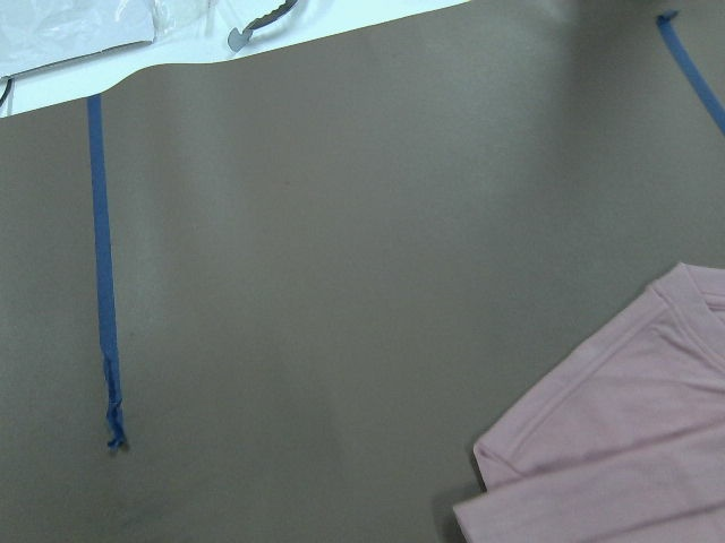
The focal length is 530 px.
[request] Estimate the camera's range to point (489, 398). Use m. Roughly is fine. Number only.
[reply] 0.28
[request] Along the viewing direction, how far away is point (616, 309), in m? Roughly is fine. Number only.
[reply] 0.29
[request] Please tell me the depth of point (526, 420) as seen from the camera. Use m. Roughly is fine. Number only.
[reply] 0.27
